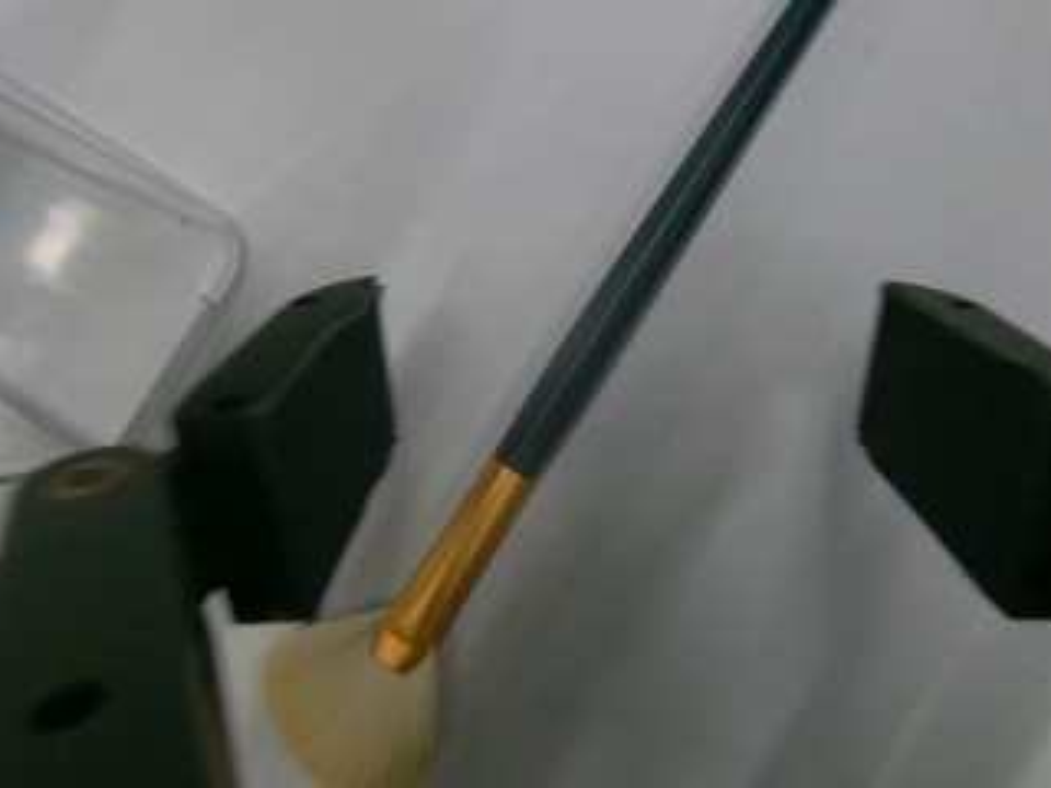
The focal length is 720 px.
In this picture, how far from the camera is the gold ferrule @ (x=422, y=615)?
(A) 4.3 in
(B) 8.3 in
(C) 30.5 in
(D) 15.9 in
A
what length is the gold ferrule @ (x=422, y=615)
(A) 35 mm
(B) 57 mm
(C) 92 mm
A
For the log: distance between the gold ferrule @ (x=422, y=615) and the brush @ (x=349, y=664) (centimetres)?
1.4 cm
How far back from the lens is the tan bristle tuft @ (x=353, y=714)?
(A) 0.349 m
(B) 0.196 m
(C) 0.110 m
C
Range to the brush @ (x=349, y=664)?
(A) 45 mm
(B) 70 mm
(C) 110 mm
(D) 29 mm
C
